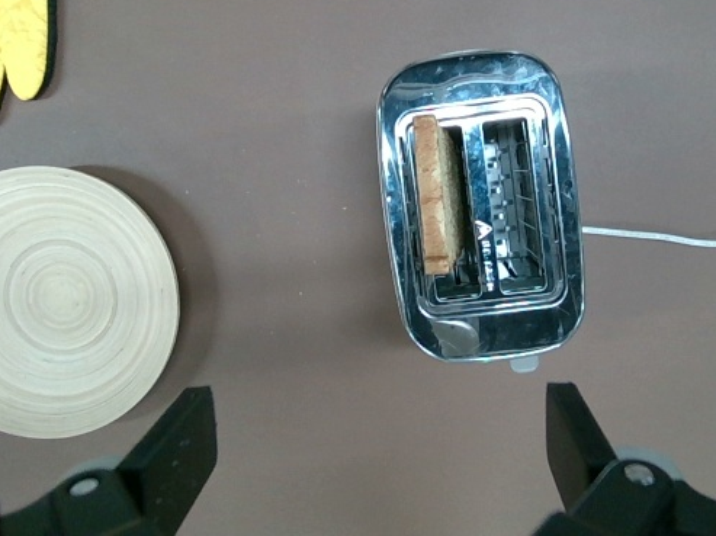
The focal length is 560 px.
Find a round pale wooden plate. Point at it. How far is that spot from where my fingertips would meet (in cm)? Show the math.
Where the fingertips would meet: pixel (381, 394), depth ≈ 16.4 cm
Round pale wooden plate: pixel (64, 297), depth ≈ 63.5 cm
Ahead = object depth - fingertip depth = 63.5 - 16.4 = 47.1 cm
Right of the fingertips ≈ -39.3 cm
Down from the fingertips ≈ 6.3 cm
Total distance = √(ahead² + right² + down²) = √(47.1² + (-39.3)² + 6.3²) = 61.7 cm
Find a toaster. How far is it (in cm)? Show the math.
Location: (507, 295)
Edge pixels: (465, 53), (496, 360)
Span in the image = √((496 - 465)² + (360 - 53)²) = 309 px
Actual span ≈ 24.6 cm
Depth = focal length · actual span / span in the image = 560 · 24.6 / 309 = 44.6 cm
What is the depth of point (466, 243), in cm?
48.2
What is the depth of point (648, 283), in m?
0.62
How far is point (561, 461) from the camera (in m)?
0.14
